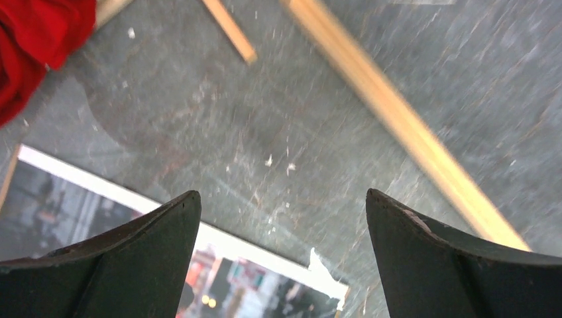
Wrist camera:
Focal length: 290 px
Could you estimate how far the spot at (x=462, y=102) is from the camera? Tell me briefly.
About 29.9 cm from the camera.

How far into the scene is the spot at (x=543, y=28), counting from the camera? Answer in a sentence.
Its depth is about 29.0 cm.

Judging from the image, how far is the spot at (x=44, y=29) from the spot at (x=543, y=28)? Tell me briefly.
~45.8 cm

